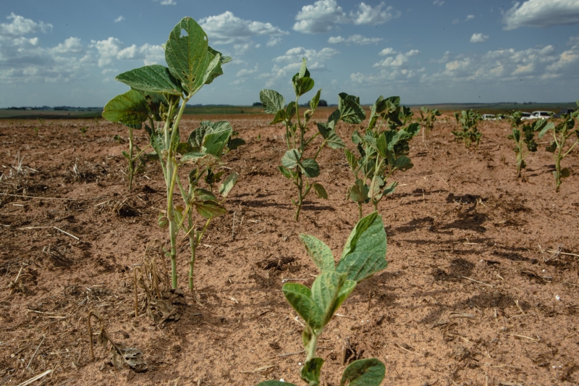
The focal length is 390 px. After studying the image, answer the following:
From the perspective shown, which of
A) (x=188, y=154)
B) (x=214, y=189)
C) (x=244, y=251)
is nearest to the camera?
(x=188, y=154)

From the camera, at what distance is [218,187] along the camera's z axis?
369 cm

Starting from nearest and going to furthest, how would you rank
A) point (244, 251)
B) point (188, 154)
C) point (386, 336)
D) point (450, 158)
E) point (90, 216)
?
1. point (188, 154)
2. point (386, 336)
3. point (244, 251)
4. point (90, 216)
5. point (450, 158)

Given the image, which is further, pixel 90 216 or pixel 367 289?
pixel 90 216

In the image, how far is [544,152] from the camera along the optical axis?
5.71 meters

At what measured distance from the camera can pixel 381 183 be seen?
2.70 m

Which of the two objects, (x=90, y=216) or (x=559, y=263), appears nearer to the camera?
(x=559, y=263)

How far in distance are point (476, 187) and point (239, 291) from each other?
295 centimetres

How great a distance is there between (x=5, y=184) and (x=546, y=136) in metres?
8.51

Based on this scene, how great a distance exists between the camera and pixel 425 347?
1.64m

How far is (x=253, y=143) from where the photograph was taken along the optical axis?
6105 mm

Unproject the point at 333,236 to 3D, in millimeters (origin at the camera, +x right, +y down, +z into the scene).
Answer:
(311, 309, 2770)

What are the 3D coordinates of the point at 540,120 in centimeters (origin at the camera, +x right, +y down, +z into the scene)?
(284, -82, 441)

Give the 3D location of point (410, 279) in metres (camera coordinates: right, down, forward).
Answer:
(0.67, 0.48, 2.18)

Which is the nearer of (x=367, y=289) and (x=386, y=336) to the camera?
(x=386, y=336)

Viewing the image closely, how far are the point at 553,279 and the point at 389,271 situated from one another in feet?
2.93

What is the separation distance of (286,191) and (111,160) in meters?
2.62

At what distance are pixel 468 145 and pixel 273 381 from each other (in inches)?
236

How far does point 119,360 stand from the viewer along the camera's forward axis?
1.50 m

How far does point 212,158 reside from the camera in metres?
1.38

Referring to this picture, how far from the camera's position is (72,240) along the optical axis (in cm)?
266

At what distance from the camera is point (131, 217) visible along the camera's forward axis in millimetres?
3119

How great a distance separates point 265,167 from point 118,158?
2.07 metres
